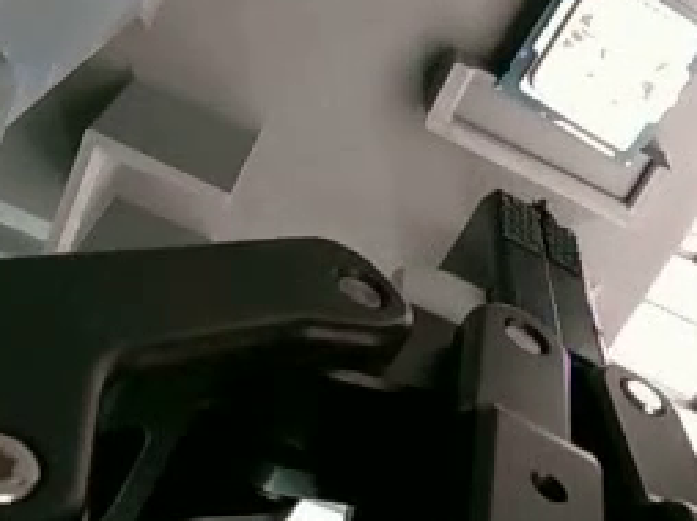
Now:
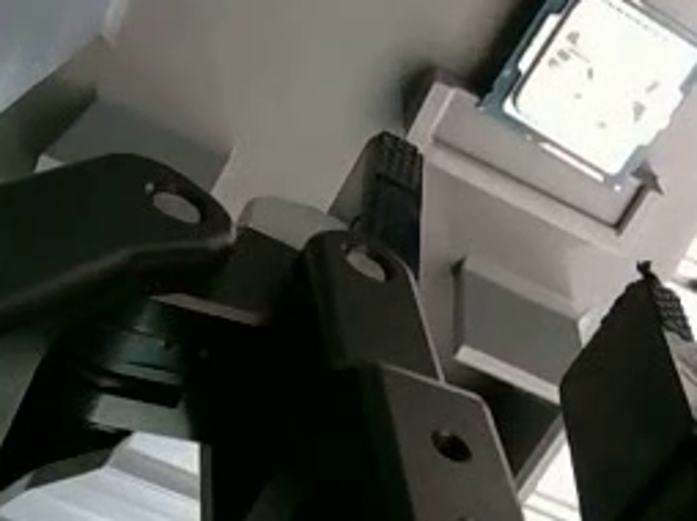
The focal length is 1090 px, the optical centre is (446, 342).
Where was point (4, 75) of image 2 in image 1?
[57, 55]
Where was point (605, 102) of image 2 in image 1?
[616, 81]
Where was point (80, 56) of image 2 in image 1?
[119, 38]
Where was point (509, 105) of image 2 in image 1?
[525, 84]
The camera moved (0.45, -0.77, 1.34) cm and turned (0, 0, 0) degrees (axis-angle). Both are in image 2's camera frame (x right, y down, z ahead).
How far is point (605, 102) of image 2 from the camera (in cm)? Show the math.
Match in image 1: (616, 81)
Lens distortion: small
Corrected for the turn = (616, 81) rotated by (0, 0, 0) degrees = (616, 81)
Shift in y = 81 - 102 = -21 px
Pixels from centre = 81 - 342 = -261 px
Depth = (focal length · move down - pixels from centre · move ahead) / shift = (1090 · (-0.77) - (-261) · 1.34) / (-21) = (-839.3 - (-349.74)) / (-21) = -489.56 / (-21) = 23.3 cm
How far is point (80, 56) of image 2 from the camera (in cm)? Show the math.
Match in image 1: (119, 38)
Lens distortion: small
Corrected for the turn = (119, 38) rotated by (0, 0, 0) degrees = (119, 38)
Shift in x = 119 - 80 = 39 px
Pixels from centre = 119 - 446 = -327 px
Depth = (focal length · move right - pixels from centre · move ahead) / shift = (1090 · 0.45 - (-327) · 1.34) / 39 = (490.5 - (-438.18)) / 39 = 928.68 / 39 = 23.8 cm
